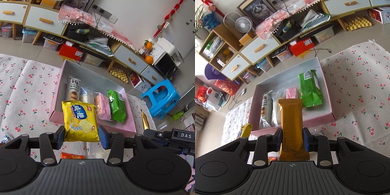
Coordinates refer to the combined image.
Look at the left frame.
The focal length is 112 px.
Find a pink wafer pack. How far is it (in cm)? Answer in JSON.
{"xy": [102, 107], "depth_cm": 30.5}
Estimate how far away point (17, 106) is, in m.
0.218
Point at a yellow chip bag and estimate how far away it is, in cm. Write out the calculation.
Location: (80, 121)
Edge pixels: (64, 122), (96, 120)
Size in the image = sqrt((96 - 64)^2 + (122 - 120)^2) = 32 px
Physical size ≈ 4.3 cm
Depth = focal length * physical size / size in the image = 112 * 4.3 / 32 = 15.0 cm
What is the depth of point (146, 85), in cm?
132.5
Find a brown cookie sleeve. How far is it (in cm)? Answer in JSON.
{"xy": [73, 90], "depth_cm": 28.3}
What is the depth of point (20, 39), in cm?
87.6
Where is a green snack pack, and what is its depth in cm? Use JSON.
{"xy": [116, 107], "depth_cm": 32.2}
